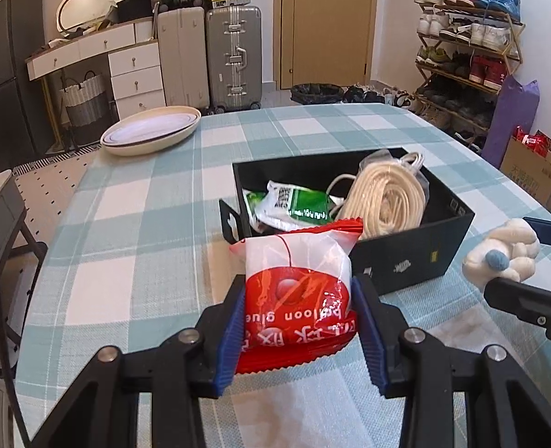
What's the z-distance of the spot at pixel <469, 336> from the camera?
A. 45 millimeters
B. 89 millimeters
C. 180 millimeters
C
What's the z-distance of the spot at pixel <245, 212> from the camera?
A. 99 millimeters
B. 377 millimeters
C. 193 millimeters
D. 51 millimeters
C
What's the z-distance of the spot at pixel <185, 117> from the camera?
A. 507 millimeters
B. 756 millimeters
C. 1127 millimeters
A
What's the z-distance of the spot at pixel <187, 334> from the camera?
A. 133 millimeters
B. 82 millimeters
B
